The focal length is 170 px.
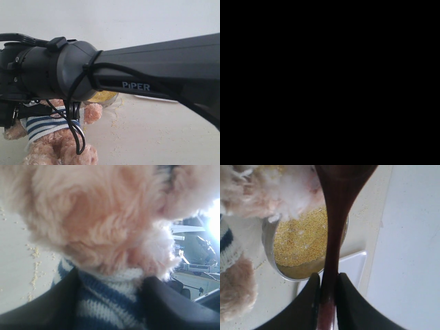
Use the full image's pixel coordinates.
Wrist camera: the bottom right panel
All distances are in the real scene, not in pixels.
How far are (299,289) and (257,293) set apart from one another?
0.091 meters

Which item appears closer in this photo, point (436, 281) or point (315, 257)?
point (315, 257)

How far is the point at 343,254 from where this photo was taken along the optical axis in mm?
434

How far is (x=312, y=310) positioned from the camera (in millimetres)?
73

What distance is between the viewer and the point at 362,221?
44.6 centimetres

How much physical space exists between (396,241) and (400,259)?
58 millimetres

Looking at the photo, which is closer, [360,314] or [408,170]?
[360,314]

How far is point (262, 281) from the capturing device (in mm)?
274

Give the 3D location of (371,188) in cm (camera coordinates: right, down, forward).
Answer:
(10.5, -12.8, 41.9)

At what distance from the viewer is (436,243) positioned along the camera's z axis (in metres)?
0.433

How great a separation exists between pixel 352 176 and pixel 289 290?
0.938 ft

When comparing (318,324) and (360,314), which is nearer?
(360,314)

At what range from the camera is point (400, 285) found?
545 millimetres

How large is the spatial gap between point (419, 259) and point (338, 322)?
0.446 meters

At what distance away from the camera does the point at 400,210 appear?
0.478 meters

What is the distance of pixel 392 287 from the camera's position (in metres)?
0.570

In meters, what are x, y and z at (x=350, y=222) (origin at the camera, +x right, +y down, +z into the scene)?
(0.050, -0.043, 0.402)
